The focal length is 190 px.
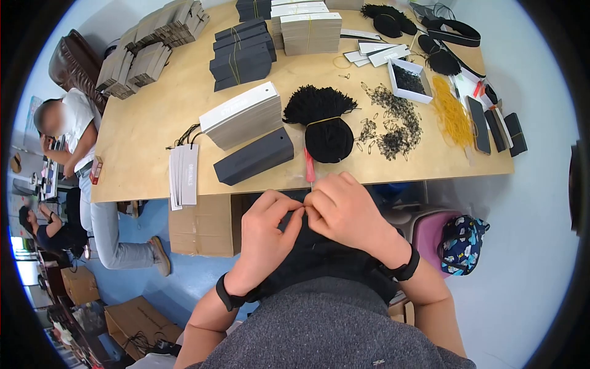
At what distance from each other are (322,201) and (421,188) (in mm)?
991

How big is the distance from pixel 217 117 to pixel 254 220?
0.528 ft

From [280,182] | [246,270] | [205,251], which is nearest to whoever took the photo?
[246,270]

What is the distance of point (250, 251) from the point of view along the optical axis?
0.763ft

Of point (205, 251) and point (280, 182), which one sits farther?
point (205, 251)

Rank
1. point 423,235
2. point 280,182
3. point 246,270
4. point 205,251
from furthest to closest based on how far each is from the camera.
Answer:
point 205,251
point 423,235
point 280,182
point 246,270

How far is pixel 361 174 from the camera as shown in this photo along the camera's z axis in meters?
0.325

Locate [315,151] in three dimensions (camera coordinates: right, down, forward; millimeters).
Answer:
(32, -61, 303)

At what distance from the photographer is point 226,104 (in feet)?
0.841

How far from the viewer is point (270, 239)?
0.231 meters

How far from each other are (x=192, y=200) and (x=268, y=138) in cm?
19.9

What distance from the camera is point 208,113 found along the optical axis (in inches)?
10.09

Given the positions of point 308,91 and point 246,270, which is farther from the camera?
point 308,91

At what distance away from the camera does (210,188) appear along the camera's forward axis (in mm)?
343

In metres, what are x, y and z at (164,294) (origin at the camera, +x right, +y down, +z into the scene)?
(-1.007, 0.804, 1.009)

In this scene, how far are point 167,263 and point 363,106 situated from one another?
143.8 cm

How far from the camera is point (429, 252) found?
54.2 centimetres

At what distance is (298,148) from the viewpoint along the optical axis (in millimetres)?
338

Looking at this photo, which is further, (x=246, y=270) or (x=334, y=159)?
(x=334, y=159)

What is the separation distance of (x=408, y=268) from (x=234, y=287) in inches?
10.46

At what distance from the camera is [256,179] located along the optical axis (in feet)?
1.099

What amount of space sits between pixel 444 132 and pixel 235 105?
1.444 feet

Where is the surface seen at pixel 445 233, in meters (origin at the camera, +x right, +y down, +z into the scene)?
(0.548, 0.164, 0.521)
